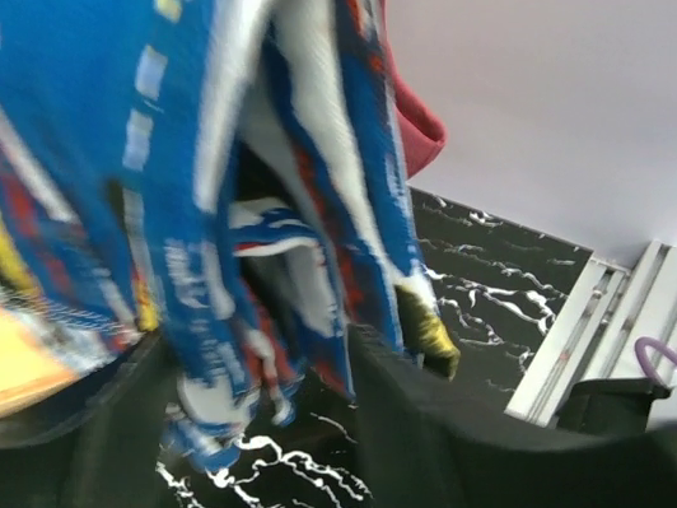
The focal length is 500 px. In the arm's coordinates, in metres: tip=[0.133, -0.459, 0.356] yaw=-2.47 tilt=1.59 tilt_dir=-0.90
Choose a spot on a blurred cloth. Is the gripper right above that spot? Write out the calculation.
Blurred cloth: pixel (180, 180)
Going straight down, the gripper lands at: (265, 338)
Error right in the image: about -0.007 m
Error up in the image: about -0.004 m
Image right, in the arm's axes = (cos(yaw), sin(yaw)) = (cos(-2.47), sin(-2.47)) = (-0.783, -0.622)
Image up, in the arm's axes = (-sin(yaw), cos(yaw)) = (0.622, -0.783)
Move = error right * image right + error up * image up = -0.007 * (-0.783, -0.622) + (-0.004) * (0.622, -0.783) = (0.003, 0.007) m
New position = tip + move = (0.133, -0.459) + (0.003, 0.007) = (0.136, -0.452) m
Length of the move = sqrt(0.003^2 + 0.007^2) = 0.008 m
Lined up (within 0.02 m)? 0.008 < 0.02, so yes
